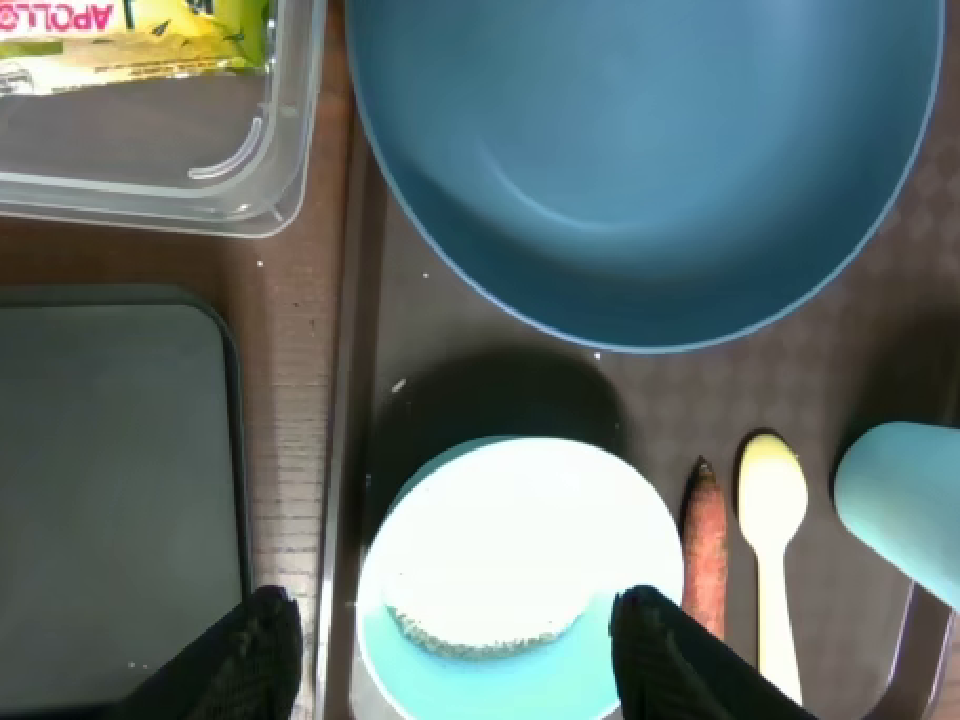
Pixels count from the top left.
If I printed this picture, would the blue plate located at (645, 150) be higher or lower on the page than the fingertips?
The blue plate located at (645, 150) is higher in the picture.
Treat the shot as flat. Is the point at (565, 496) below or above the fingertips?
In the shot, the point at (565, 496) is above the fingertips.
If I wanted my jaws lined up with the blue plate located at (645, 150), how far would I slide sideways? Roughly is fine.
It's 8 centimeters to the right.
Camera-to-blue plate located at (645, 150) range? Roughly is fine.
The depth is 27 centimeters.
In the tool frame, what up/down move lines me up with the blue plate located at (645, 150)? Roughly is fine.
You'd move 4 centimeters up.
